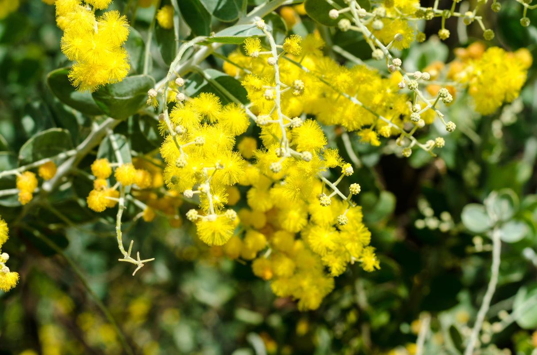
depth from camera for the spot at (x=316, y=272)
[meters] Format: JSON
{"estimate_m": 0.184}
Check if the round yellow pom-pom at (x=215, y=229) is closer to camera than the spot at (x=383, y=112). Format: JSON
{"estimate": true}
Compare the depth of the spot at (x=120, y=112) and the spot at (x=47, y=219); which is closer to the camera? Format: JSON
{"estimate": "spot at (x=120, y=112)"}
Please compute the straight-line distance between the leaf at (x=124, y=96) and the round yellow pom-pom at (x=215, y=229). [meters] Format: JSON
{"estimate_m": 0.046}
Measure how far the flower cluster at (x=120, y=177) and the spot at (x=383, y=112) are from each other. [meters] Format: JSON
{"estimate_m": 0.080}
is the leaf at (x=124, y=96) closer than 0.07 metres to the camera
Format: JSON
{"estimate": false}
